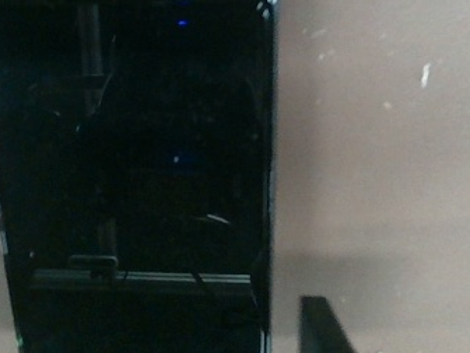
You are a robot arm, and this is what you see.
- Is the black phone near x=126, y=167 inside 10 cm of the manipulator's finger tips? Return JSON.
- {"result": true}
